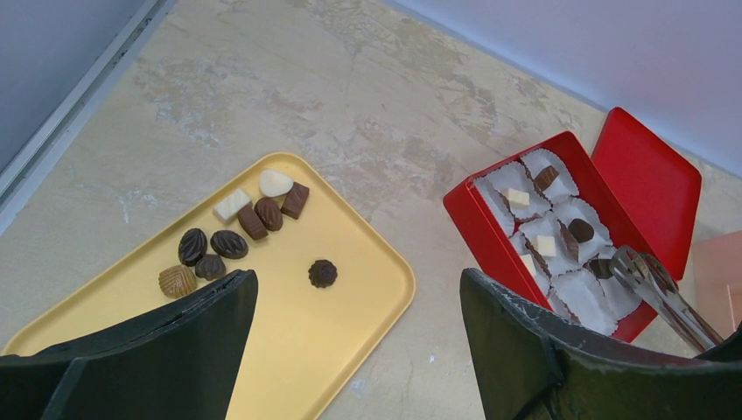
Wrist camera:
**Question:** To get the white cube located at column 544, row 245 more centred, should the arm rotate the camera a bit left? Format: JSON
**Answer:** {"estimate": "no"}

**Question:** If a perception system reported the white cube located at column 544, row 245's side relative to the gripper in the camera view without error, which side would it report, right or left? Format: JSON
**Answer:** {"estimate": "right"}

